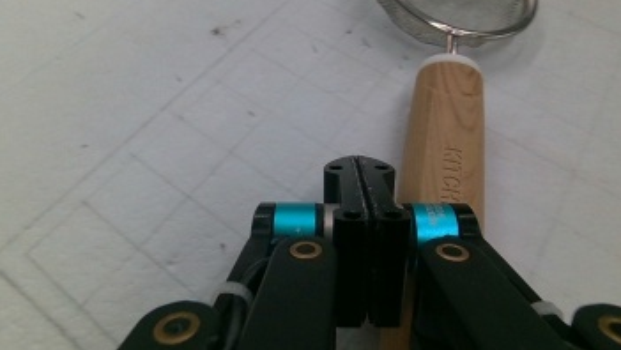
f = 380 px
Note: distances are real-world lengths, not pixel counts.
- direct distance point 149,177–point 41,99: 0.053 m.
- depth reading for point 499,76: 0.144 m.
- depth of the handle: 0.097 m.
